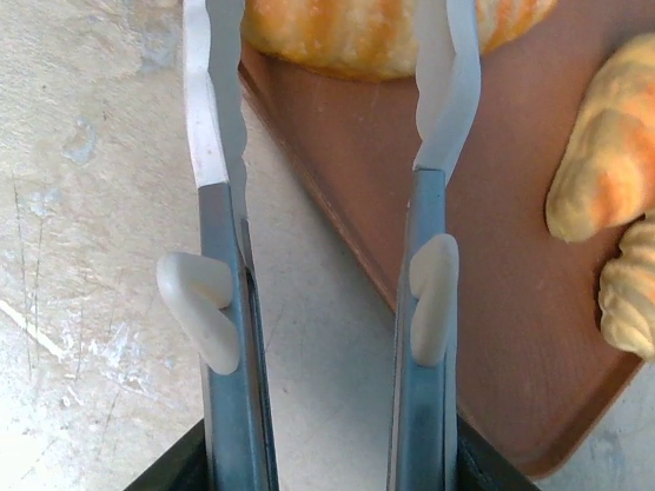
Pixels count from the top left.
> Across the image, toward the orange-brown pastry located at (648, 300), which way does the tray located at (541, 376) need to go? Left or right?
right
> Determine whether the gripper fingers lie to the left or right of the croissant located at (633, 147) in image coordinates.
left
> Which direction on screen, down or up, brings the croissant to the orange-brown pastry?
down
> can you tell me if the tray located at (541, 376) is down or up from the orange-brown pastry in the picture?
down
